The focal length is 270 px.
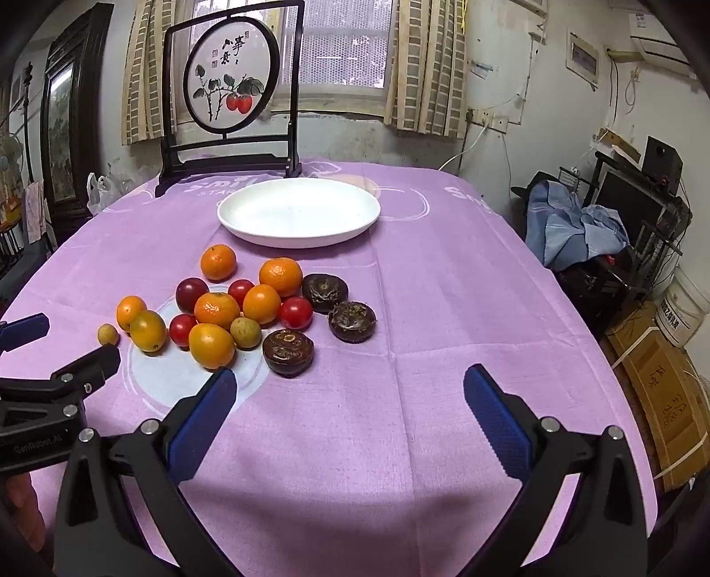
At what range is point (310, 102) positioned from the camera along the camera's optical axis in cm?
97.6

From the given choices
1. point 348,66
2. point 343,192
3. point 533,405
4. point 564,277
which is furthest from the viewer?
point 348,66

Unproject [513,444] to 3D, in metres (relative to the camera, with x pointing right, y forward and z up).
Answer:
(0.049, 0.062, -0.046)

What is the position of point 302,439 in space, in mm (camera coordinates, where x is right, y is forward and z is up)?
(-34, 167, -103)

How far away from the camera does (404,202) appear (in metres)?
0.488

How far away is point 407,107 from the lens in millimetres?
804

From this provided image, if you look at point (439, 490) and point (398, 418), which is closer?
point (439, 490)

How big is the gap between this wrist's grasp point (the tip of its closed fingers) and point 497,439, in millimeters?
76

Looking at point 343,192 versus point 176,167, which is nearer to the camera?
point 343,192

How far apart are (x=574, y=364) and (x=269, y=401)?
31.1 centimetres

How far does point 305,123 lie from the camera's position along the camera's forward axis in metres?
1.028

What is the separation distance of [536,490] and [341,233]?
1.040 ft

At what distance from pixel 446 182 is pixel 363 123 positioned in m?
0.651

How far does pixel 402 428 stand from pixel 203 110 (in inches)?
29.09

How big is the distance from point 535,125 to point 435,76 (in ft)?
2.055

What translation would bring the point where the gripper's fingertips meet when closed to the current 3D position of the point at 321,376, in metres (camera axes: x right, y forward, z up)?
(-0.025, 0.082, -0.032)

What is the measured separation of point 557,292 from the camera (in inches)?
12.46

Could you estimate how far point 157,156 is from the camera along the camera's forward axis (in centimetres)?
103.0

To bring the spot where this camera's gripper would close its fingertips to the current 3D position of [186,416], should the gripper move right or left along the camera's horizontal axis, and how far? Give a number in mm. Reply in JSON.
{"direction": "left", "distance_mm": 53}

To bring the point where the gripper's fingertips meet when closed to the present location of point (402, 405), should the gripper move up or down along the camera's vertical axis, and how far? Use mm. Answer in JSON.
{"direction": "down", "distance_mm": 52}

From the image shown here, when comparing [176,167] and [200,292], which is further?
[176,167]

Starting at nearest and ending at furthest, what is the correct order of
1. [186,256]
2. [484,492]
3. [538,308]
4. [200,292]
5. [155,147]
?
[484,492]
[200,292]
[538,308]
[186,256]
[155,147]

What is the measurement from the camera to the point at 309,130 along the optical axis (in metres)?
1.051

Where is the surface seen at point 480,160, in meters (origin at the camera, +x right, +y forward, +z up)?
(0.613, 1.087, 0.615)

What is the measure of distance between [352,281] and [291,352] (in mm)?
130

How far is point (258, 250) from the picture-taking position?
348 millimetres

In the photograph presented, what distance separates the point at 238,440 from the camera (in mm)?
159
